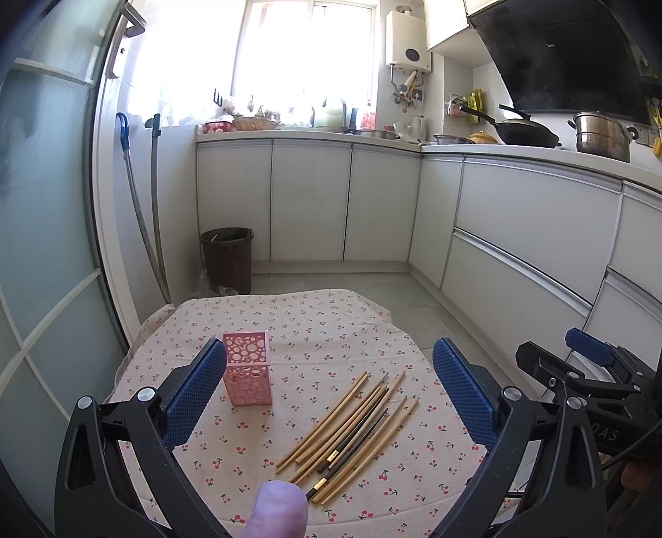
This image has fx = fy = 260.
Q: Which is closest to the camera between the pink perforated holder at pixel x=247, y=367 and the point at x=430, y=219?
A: The pink perforated holder at pixel x=247, y=367.
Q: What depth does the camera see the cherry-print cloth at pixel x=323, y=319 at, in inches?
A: 23.3 inches.
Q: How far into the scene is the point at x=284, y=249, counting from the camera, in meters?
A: 1.369 meters.
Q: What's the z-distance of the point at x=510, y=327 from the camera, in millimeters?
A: 708 millimeters.
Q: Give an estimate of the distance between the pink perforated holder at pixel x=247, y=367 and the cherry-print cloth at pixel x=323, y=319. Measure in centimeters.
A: 28.9 centimeters.
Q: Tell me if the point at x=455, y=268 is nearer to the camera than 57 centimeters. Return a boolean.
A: False
